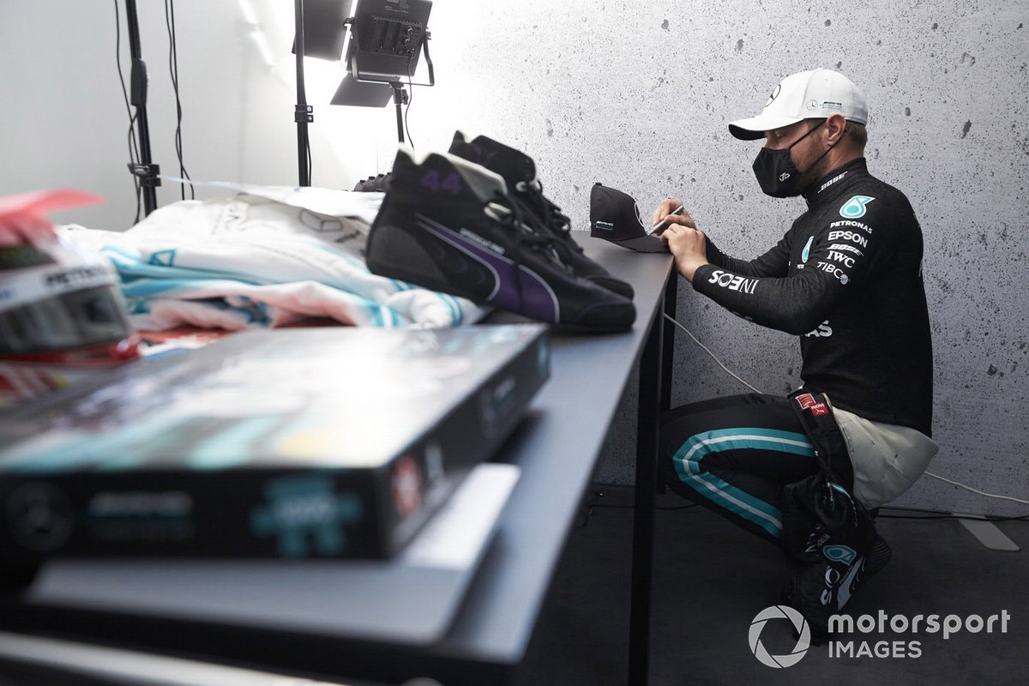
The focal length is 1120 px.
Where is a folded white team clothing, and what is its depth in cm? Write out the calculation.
Position in the image: (264, 264)
Opposite edges: (63, 233), (487, 310)
Size in the image = sqrt((487 - 63)^2 + (310 - 233)^2) = 431 px
Physical size: about 43.2 cm
Depth = focal length * physical size / size in the image = 1120 * 43.2 / 431 = 112.3 cm
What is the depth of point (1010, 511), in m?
2.40
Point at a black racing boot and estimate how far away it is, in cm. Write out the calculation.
Position in the image: (482, 246)
Opposite edges: (387, 195), (629, 326)
Size in the image = sqrt((629 - 387)^2 + (326 - 195)^2) = 275 px
Physical size: about 28.2 cm
Depth = focal length * physical size / size in the image = 1120 * 28.2 / 275 = 114.9 cm
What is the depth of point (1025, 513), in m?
2.39
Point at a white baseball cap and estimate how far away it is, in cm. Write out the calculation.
Position in the image: (804, 103)
Opposite edges: (729, 124), (858, 88)
Size in the image = sqrt((858 - 729)^2 + (124 - 88)^2) = 134 px
Physical size: about 23.9 cm
Depth = focal length * physical size / size in the image = 1120 * 23.9 / 134 = 199.8 cm
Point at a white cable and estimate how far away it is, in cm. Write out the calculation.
Position in the image: (711, 354)
Opposite edges: (664, 315), (760, 392)
Size in the image = sqrt((760 - 664)^2 + (392 - 315)^2) = 123 px
Physical size: about 26.9 cm
Depth = focal length * physical size / size in the image = 1120 * 26.9 / 123 = 244.9 cm
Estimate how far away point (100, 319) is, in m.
0.95
